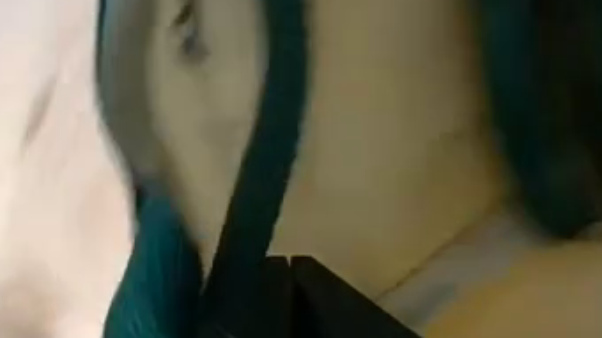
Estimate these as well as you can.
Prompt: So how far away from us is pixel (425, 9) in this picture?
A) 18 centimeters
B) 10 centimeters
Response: A

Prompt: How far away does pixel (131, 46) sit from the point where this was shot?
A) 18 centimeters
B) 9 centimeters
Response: A

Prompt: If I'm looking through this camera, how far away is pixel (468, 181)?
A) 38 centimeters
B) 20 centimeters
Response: B

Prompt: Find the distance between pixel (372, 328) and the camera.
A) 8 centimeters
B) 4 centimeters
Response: A

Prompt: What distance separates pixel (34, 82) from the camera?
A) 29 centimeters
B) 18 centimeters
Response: B

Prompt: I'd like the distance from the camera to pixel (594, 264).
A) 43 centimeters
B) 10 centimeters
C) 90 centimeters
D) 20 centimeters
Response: D

